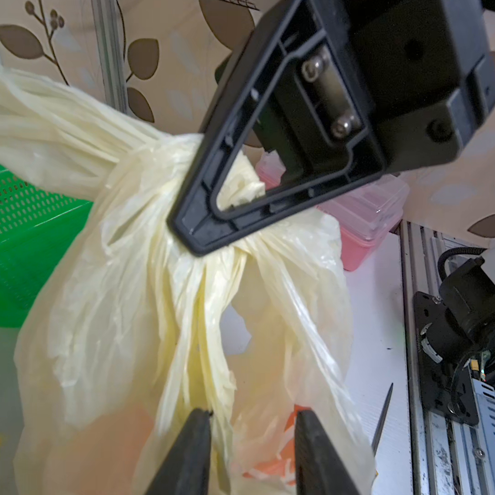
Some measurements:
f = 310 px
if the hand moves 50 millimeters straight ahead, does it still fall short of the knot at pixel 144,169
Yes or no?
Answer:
No.
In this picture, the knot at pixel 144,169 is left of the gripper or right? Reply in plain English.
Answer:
To grasp the knot at pixel 144,169, the jaws have to slide left.
